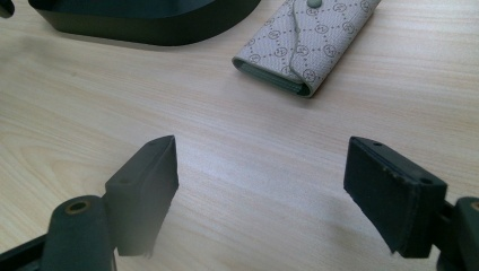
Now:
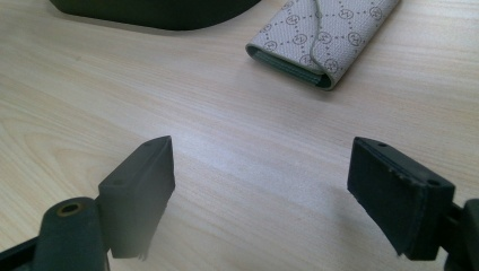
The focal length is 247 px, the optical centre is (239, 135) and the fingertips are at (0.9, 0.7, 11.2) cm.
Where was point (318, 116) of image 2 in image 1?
[299, 122]
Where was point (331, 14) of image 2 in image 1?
[308, 28]
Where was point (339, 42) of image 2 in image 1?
[316, 54]
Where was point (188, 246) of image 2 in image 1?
[180, 247]
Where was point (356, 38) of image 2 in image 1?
[331, 50]
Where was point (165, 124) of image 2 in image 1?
[158, 134]
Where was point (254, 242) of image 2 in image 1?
[243, 241]
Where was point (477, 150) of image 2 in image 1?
[441, 148]
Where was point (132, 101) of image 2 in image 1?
[126, 112]
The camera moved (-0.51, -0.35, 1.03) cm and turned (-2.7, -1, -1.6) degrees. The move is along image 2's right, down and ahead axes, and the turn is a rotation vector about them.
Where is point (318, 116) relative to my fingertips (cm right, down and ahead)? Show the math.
Match in image 1: (299, 122)
Lens distortion: small
Corrected for the turn = (299, 122) rotated by (2.7, 1, 1.6) degrees = (304, 112)
Shift in x = 304 - 318 = -14 px
Pixels from centre = 304 - 239 = 65 px
Depth = (focal length * move right - pixels from centre * move ahead) / shift = (247 * (-0.51) - 65 * 1.03) / (-14) = (-125.97 - 66.95) / (-14) = -192.92 / (-14) = 13.8 cm
Right of the camera = (x - centre x) * depth / focal length = (318 - 239) * 13.8 / 247 = 4.4 cm
Down from the camera = (y - centre y) * depth / focal length = (116 - 135) * 13.8 / 247 = -1.1 cm
From the fingertips = (right, down, depth) - fingertips = (4.4, -1.1, 13.8) - (0.9, 0.7, 11.2) = (3.5, -1.8, 2.6) cm
Would the fingertips close on that exact spot? no
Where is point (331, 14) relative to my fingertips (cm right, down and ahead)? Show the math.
Match in image 1: (308, 28)
Lens distortion: small
Corrected for the turn = (308, 28) rotated by (2.7, 1, 1.6) degrees = (317, 15)
Shift in x = 317 - 331 = -14 px
Pixels from centre = 317 - 239 = 78 px
Depth = (focal length * move right - pixels from centre * move ahead) / shift = (247 * (-0.51) - 78 * 1.03) / (-14) = (-125.97 - 80.34) / (-14) = -206.31 / (-14) = 14.7 cm
Right of the camera: about 5.6 cm
Down from the camera: about -7.3 cm
From the fingertips = (right, down, depth) - fingertips = (5.6, -7.3, 14.7) - (0.9, 0.7, 11.2) = (4.7, -8.0, 3.5) cm
Would the fingertips close on that exact spot? no
